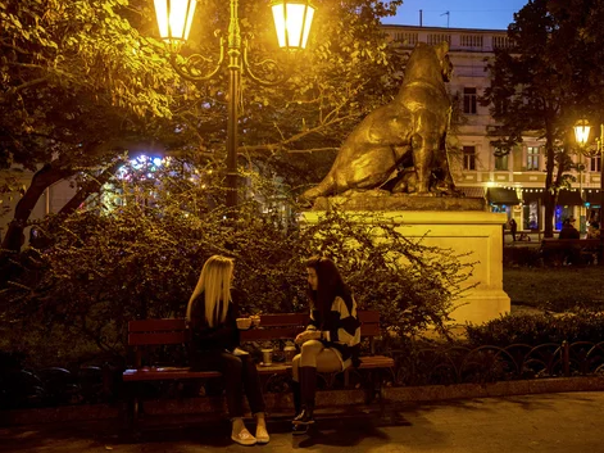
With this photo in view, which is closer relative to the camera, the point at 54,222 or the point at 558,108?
the point at 54,222

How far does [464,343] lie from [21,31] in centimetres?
685

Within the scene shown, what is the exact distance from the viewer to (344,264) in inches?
335

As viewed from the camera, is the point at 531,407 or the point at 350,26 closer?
the point at 531,407

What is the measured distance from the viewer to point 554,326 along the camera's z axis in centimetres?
873

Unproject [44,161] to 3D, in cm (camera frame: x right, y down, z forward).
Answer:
(-728, -185, 2241)

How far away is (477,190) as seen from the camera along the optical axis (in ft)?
184

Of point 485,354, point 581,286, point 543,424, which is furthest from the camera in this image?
point 581,286

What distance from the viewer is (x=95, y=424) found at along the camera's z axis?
7.02m

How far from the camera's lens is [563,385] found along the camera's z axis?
803 cm

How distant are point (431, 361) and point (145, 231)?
315 centimetres

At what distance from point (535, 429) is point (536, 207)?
53.5 metres

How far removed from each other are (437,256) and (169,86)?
6319mm

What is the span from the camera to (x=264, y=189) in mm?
9086

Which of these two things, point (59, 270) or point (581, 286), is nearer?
point (59, 270)

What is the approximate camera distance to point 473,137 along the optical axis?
5568 cm

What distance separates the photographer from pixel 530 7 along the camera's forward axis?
128 ft

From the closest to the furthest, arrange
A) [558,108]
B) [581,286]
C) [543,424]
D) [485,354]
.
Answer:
1. [543,424]
2. [485,354]
3. [581,286]
4. [558,108]

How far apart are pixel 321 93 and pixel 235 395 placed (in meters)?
11.3

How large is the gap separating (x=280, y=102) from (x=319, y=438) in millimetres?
13535

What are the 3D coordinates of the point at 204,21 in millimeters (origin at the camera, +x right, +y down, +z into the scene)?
(-2057, -4335, 16611)

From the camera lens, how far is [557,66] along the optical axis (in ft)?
80.9

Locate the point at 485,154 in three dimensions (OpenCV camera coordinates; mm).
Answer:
(13229, -5181, 56161)
